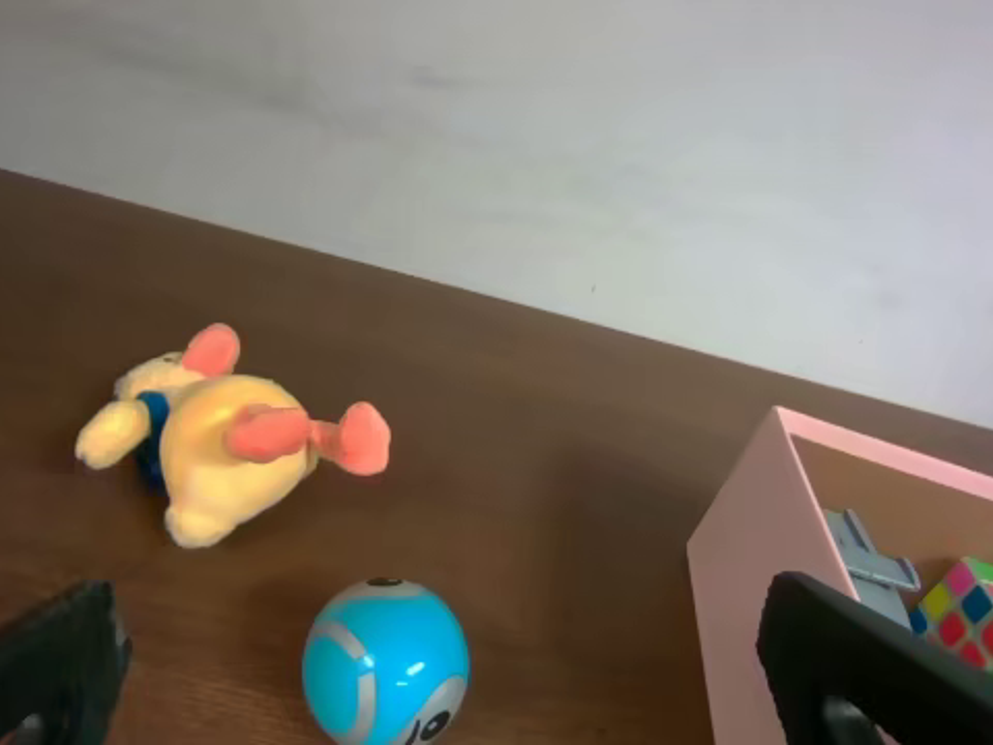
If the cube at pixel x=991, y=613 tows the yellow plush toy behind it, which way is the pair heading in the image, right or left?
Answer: Right
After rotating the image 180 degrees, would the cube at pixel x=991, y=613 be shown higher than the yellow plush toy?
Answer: Yes
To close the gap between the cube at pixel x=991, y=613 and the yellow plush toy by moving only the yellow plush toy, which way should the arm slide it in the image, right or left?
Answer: Right
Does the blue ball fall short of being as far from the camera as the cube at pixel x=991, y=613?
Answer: Yes
